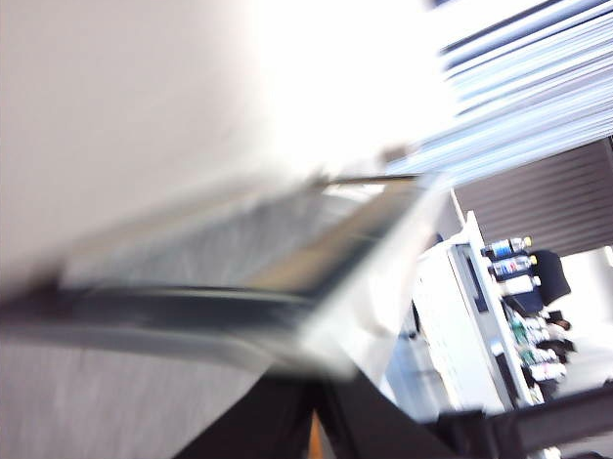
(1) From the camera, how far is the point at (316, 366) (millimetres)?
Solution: 97 mm
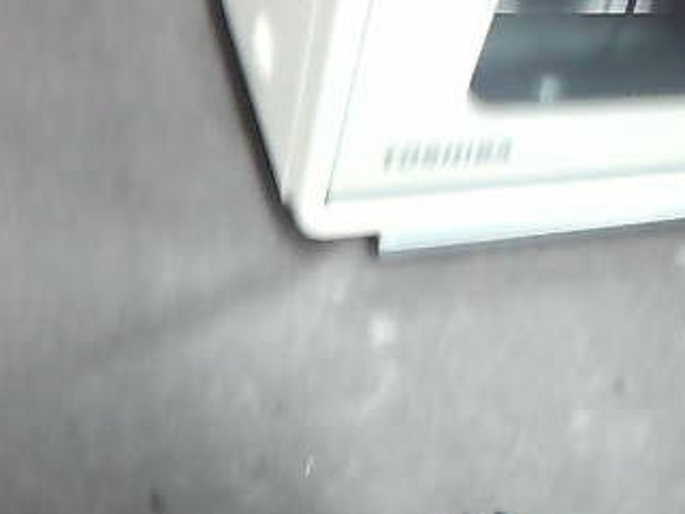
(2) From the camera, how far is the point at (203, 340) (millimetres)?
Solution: 293 mm
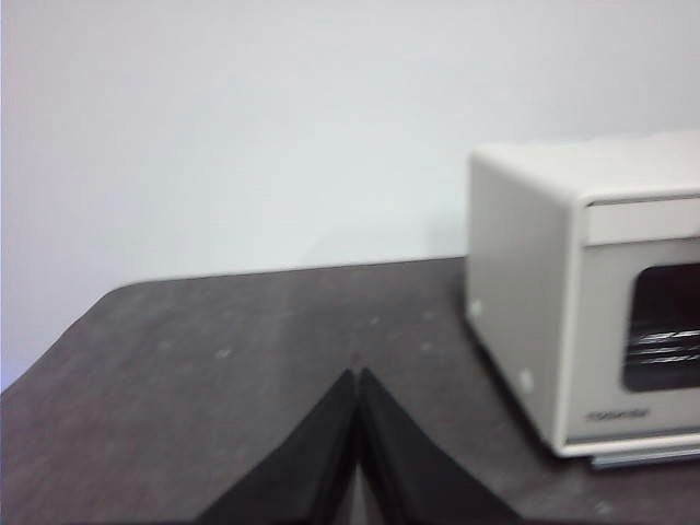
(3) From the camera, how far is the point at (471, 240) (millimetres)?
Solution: 461 mm
